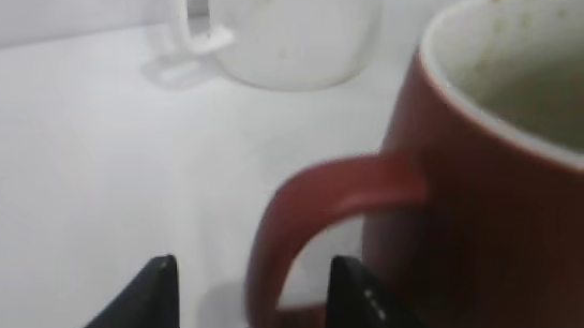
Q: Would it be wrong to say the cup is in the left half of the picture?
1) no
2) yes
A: 2
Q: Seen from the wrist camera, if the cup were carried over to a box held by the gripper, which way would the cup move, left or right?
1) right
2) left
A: 2
